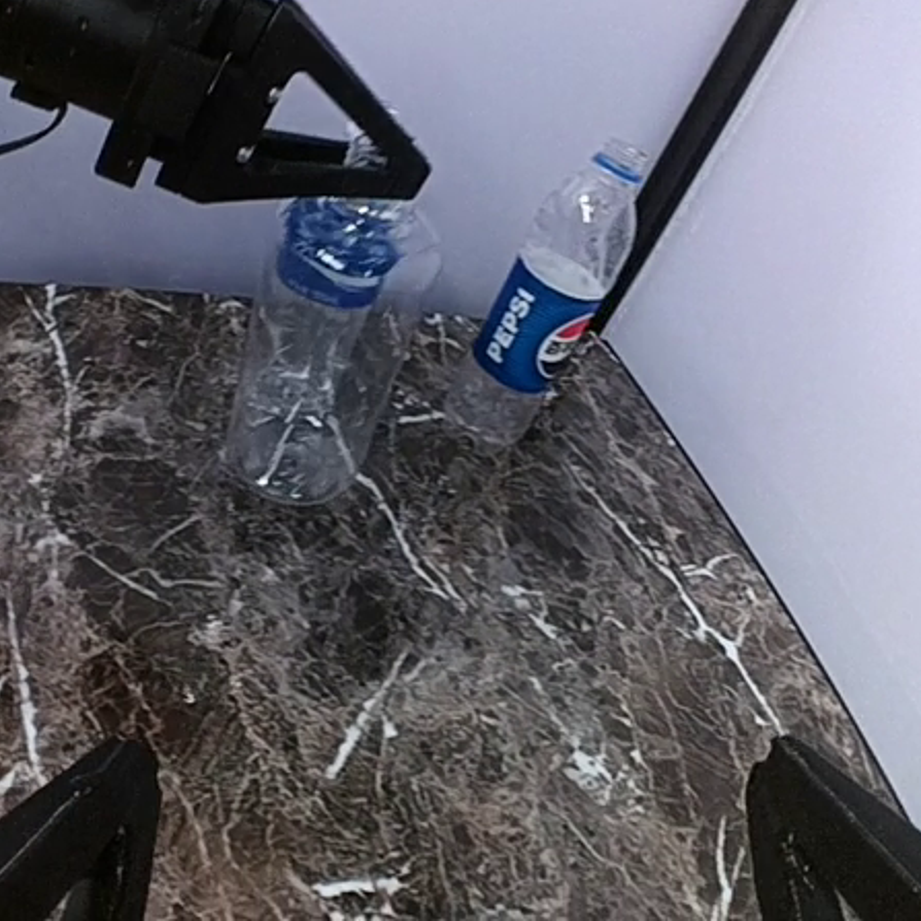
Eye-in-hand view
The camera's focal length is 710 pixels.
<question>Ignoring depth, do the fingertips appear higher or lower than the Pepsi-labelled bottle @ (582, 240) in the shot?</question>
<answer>lower</answer>
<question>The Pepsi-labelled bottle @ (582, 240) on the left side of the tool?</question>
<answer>no</answer>
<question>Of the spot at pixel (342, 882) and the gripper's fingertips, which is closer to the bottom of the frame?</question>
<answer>the spot at pixel (342, 882)</answer>
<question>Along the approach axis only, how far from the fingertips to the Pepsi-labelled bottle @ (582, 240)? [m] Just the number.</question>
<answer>0.336</answer>
